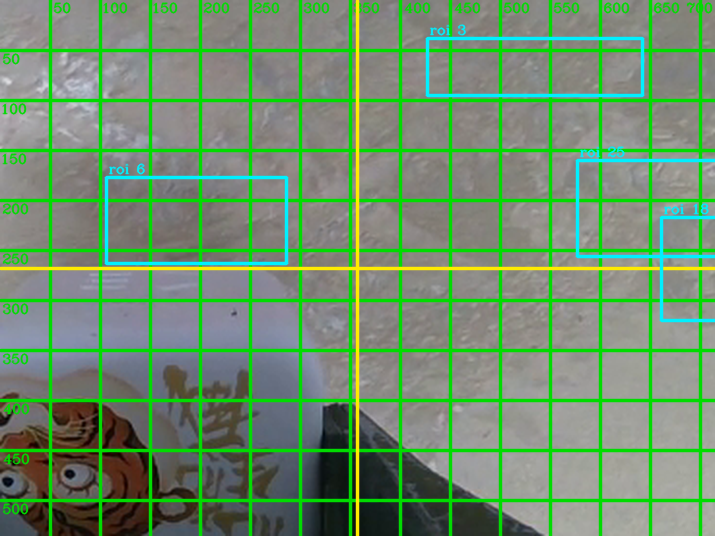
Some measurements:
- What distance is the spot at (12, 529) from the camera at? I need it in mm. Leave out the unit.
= 114
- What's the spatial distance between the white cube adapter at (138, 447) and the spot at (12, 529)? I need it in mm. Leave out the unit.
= 22
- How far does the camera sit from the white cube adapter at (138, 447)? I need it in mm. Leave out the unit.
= 115
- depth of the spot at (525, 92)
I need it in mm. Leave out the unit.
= 206
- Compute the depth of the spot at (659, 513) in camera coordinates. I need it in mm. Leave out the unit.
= 239
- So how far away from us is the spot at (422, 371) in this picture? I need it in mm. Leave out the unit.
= 214
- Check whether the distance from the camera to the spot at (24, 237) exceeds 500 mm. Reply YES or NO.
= NO.
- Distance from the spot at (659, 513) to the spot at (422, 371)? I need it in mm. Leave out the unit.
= 79
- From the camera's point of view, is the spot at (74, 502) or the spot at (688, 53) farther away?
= spot at (688, 53)
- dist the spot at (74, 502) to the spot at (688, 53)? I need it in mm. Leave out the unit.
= 175
